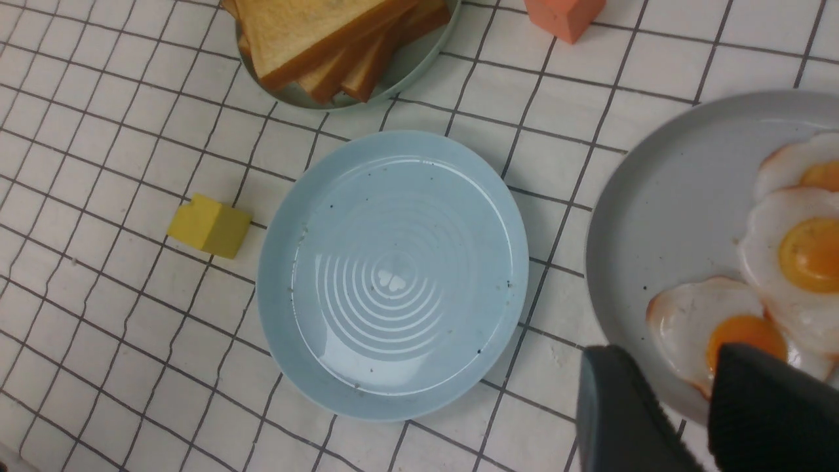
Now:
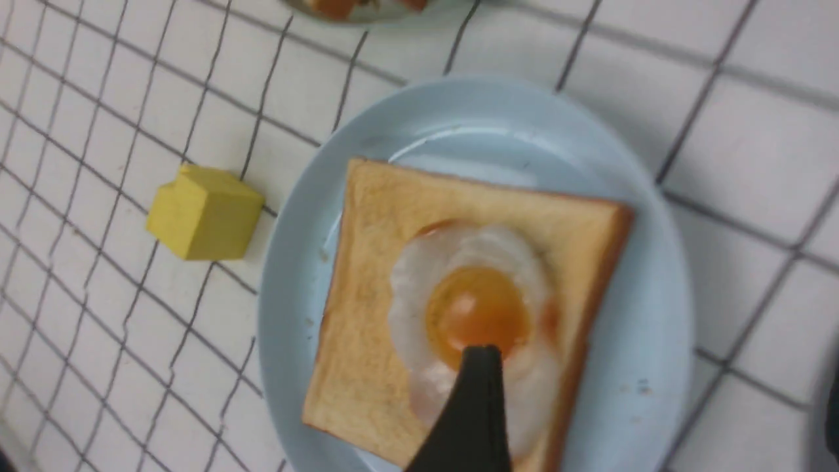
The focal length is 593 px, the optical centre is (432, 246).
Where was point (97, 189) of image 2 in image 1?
[98, 228]
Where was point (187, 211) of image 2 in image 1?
[205, 220]
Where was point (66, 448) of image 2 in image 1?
[59, 436]
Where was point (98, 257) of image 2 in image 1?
[99, 277]
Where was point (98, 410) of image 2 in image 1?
[95, 396]
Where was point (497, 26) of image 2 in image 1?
[405, 109]
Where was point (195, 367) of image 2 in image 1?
[192, 341]
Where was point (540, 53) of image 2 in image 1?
[429, 122]
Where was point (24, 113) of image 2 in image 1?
[23, 180]
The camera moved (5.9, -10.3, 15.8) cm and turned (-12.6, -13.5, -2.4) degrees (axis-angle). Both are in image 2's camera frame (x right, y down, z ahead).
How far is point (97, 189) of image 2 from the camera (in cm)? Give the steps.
In image 1: (98, 228)
Lens distortion: small
With the camera's turn undone = (98, 228) rotated by (12.6, 13.5, 2.4) degrees = (260, 92)
Disparity in x = 260 - 97 = 163 px
Pixels from centre = 260 - 432 = -172 px
Depth = (focal length × move right - pixels from centre × move ahead) / disparity = (593 × 5.9 - (-172) × 15.8) / 163 = (3498.7 - (-2717.6)) / 163 = 6216.3 / 163 = 38.1 cm
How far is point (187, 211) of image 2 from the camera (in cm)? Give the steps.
In image 1: (205, 220)
Lens distortion: small
With the camera's turn undone = (205, 220) rotated by (12.6, 13.5, 2.4) degrees = (354, 84)
Disparity in x = 354 - 187 = 167 px
Pixels from centre = 354 - 432 = -78 px
Depth = (focal length × move right - pixels from centre × move ahead) / disparity = (593 × 5.9 - (-78) × 15.8) / 167 = (3498.7 - (-1232.4)) / 167 = 4731.1 / 167 = 28.3 cm
